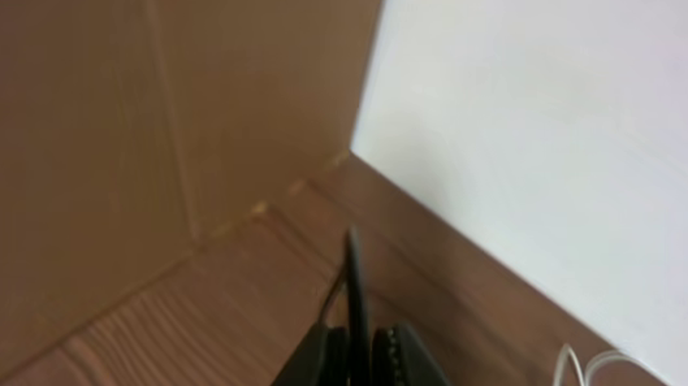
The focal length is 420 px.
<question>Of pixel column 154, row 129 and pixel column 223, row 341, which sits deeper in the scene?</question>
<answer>pixel column 223, row 341</answer>
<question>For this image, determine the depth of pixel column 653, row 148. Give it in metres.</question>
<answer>0.306 m</answer>
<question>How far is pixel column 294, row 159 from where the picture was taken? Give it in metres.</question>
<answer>0.452 m</answer>
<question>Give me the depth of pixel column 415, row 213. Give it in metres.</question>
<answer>0.491 m</answer>
